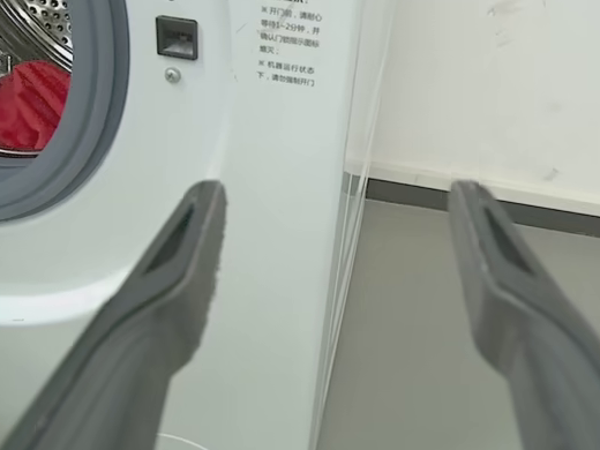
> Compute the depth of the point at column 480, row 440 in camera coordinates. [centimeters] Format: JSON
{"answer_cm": 67.1}
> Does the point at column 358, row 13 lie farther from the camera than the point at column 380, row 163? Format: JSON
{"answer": false}
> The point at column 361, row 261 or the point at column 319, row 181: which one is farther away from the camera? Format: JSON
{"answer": "point at column 361, row 261"}
